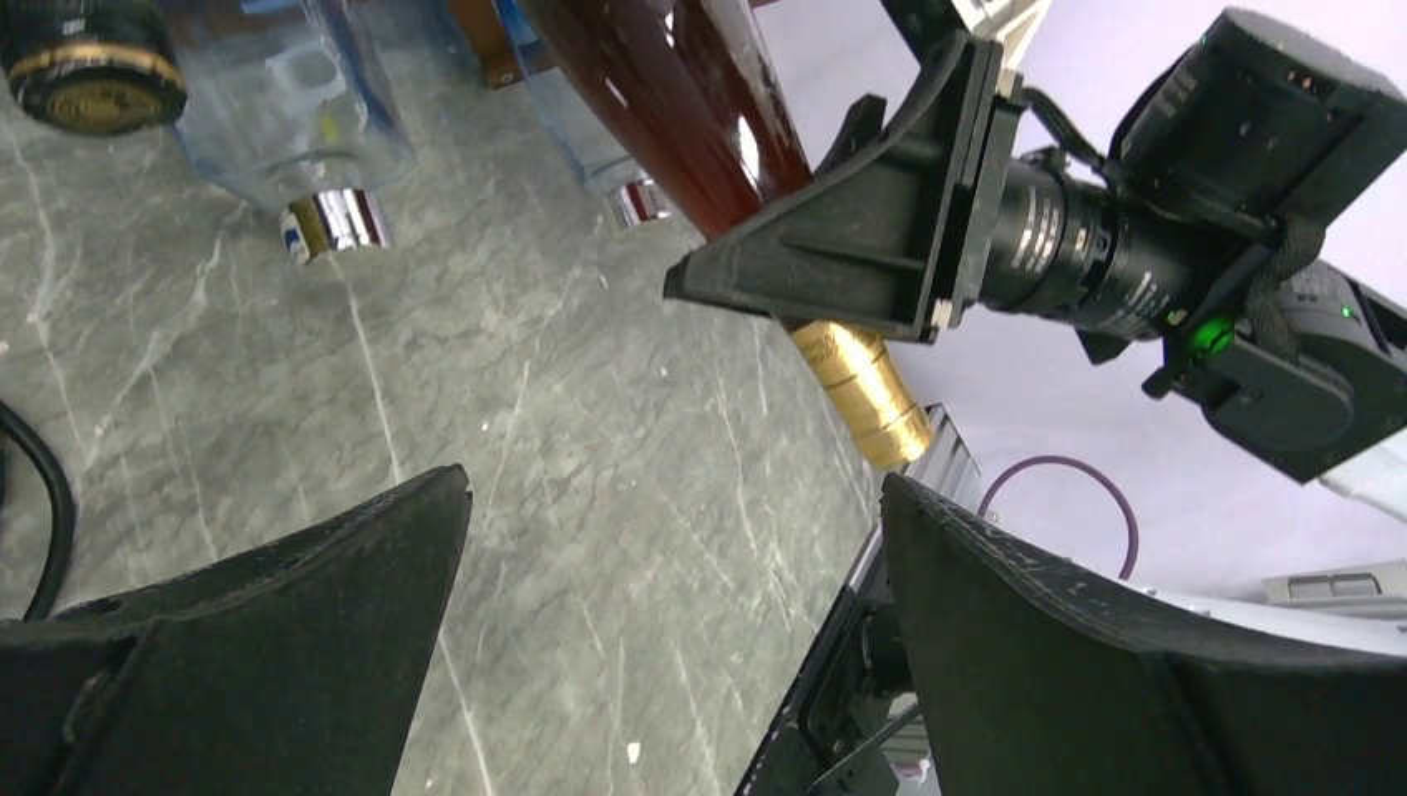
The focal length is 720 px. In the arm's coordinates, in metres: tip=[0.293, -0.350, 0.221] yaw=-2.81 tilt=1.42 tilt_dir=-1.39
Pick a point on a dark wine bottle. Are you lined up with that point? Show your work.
Dark wine bottle: at (661, 58)
Where the gripper would land if lowered straight down: (319, 611)
Offset right in the picture ≈ 0.009 m
Offset up in the picture ≈ 0.162 m
Picture right, in the arm's axes = (cos(yaw), sin(yaw)) = (cos(-2.81), sin(-2.81)) = (-0.946, -0.326)
Picture up, in the arm's axes = (-sin(yaw), cos(yaw)) = (0.326, -0.946)
Move = offset right × picture right + offset up × picture up = 0.009 × (-0.946, -0.326) + 0.162 × (0.326, -0.946) = (0.044, -0.156) m
New position = tip + move = (0.293, -0.350) + (0.044, -0.156) = (0.337, -0.506) m
Length of the move = √(0.044² + (-0.156)²) = 0.162 m
Lined up (within 0.02 m)? 0.162 ≥ 0.02, so no
